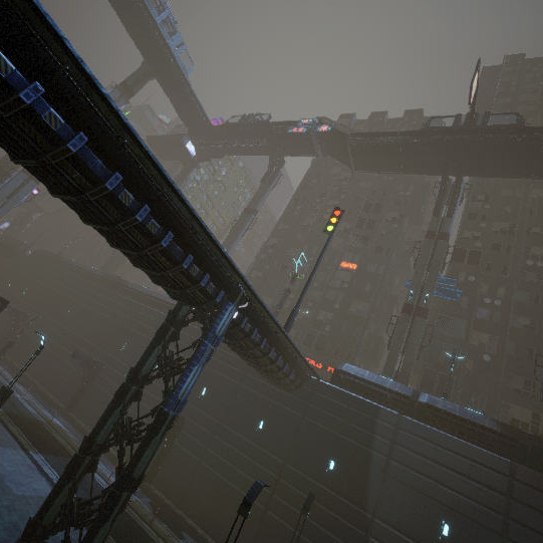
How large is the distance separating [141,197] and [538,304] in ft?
127

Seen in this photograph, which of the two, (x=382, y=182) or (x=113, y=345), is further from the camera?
(x=382, y=182)

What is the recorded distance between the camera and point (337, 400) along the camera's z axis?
23734 mm

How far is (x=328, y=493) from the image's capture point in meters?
20.8

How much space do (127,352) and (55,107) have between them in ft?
97.6

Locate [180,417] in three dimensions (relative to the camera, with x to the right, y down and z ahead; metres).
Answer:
(-7.27, 11.46, 26.02)

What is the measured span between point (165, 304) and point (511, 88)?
198 ft

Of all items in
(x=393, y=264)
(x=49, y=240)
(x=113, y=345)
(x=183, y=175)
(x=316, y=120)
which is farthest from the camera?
(x=49, y=240)

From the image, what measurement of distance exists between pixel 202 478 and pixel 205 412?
459cm

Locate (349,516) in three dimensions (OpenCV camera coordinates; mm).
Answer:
(4607, 14418, 19802)

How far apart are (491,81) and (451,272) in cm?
4095

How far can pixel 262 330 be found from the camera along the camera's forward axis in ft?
58.8

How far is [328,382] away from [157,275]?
16.9 meters

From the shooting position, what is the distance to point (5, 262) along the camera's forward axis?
53746mm

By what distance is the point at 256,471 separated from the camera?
22.9 m

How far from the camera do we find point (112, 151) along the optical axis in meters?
8.84

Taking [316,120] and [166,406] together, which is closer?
[166,406]

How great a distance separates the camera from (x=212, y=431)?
25526 mm

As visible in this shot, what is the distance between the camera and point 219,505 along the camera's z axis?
74.6 feet

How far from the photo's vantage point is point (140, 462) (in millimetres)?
12487

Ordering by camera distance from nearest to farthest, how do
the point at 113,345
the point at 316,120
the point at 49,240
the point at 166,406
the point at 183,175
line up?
the point at 166,406 < the point at 113,345 < the point at 316,120 < the point at 183,175 < the point at 49,240

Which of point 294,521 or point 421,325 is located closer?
point 294,521

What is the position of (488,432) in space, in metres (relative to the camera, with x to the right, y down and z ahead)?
(13.17, 9.71, 20.19)
